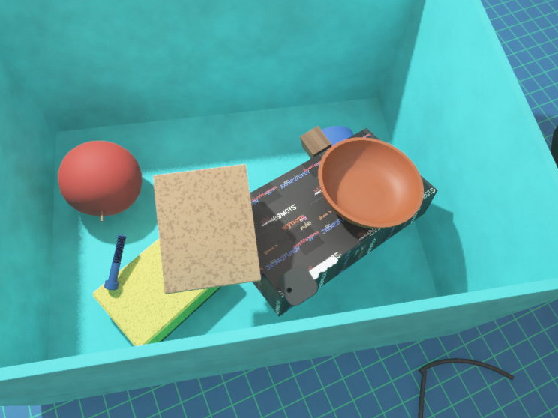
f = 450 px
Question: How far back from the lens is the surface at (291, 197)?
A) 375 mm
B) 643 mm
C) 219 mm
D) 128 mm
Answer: A

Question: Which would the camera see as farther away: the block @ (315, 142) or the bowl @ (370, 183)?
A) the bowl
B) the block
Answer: B

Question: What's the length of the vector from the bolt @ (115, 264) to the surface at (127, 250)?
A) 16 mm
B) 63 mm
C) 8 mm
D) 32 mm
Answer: B

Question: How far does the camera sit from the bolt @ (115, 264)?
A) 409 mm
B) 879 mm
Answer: A

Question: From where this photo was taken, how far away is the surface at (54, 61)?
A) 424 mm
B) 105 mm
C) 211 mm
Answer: A

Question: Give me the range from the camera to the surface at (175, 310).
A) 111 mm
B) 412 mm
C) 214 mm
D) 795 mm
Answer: B

